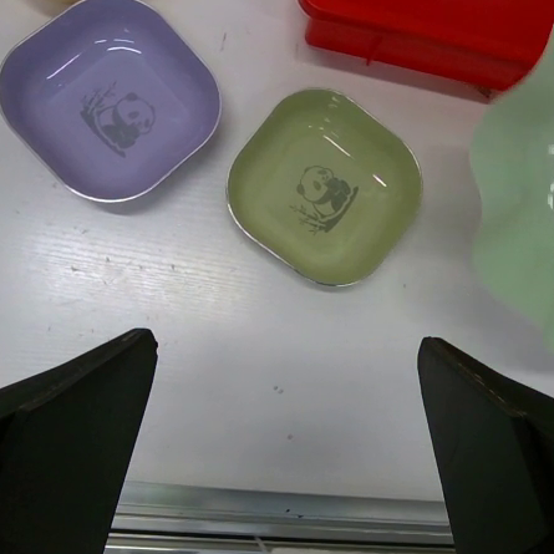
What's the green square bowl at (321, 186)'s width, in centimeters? It's about 14.5cm across.
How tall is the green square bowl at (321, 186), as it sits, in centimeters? I'd say 2.0cm.
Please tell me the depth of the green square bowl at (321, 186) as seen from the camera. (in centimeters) About 42.2cm.
